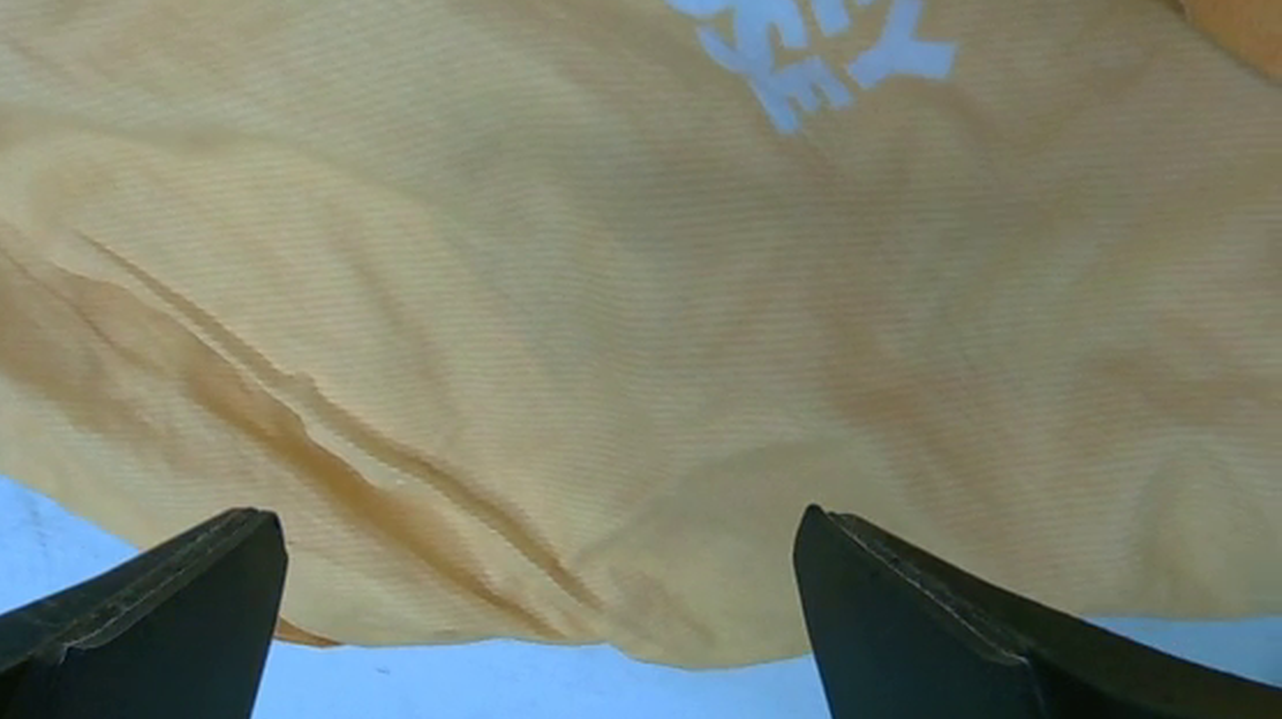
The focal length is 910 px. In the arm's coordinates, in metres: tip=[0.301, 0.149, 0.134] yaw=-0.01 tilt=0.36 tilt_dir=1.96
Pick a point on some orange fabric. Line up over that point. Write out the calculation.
Orange fabric: at (568, 245)
Spot straight below the gripper: (581, 286)
Offset right in the image ≈ -0.004 m
Offset up in the image ≈ 0.010 m
Image right, in the arm's axes = (cos(yaw), sin(yaw)) = (cos(-0.01), sin(-0.01)) = (1.000, -0.010)
Image up, in the arm's axes = (-sin(yaw), cos(yaw)) = (0.010, 1.000)
Move = offset right × image right + offset up × image up = -0.004 × (1.000, -0.010) + 0.010 × (0.010, 1.000) = (-0.004, 0.010) m
Goal = tip + move = (0.301, 0.149) + (-0.004, 0.010) = (0.297, 0.159) m
Length of the move = √((-0.004)² + 0.010²) = 0.011 m
Already lined up (within 0.02 m)? 0.011 < 0.02, so yes
